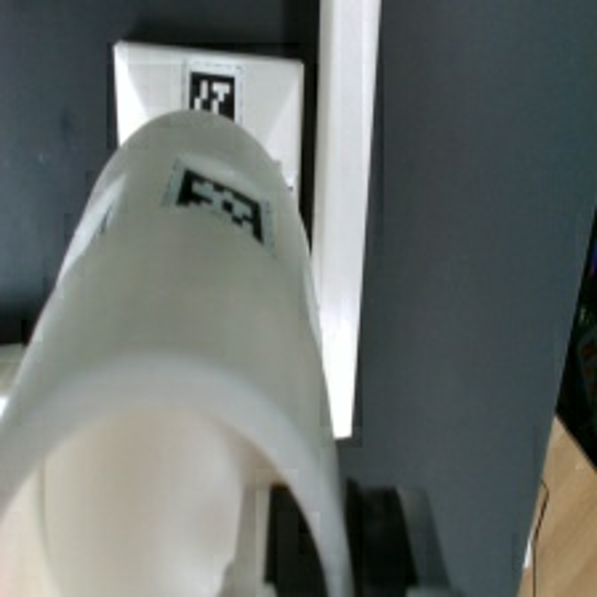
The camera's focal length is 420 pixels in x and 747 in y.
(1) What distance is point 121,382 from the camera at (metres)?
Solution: 0.077 metres
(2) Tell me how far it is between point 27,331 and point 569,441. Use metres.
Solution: 1.393 metres
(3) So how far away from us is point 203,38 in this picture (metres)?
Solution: 0.198 metres
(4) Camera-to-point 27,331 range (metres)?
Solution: 0.217 metres
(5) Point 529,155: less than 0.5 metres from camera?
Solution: yes
